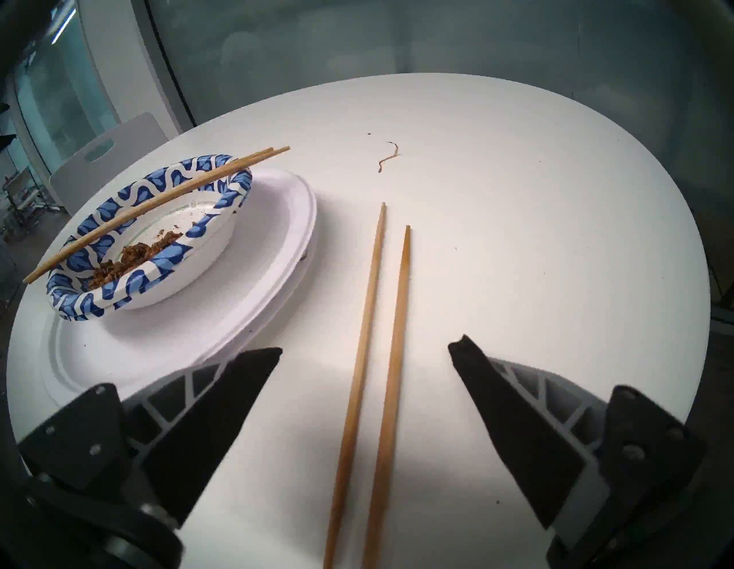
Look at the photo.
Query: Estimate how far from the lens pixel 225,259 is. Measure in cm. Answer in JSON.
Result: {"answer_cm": 20.4}
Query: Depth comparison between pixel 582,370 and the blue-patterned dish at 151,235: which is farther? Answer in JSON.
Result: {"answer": "blue-patterned dish at 151,235"}
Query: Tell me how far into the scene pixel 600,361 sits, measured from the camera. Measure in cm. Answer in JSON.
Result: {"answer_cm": 12.2}
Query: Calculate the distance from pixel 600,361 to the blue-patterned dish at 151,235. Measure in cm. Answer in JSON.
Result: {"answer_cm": 35.4}
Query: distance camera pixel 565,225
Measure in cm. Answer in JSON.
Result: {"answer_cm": 19.1}
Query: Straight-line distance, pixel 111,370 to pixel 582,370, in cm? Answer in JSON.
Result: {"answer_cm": 27.5}
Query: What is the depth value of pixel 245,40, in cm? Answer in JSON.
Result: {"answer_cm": 77.5}
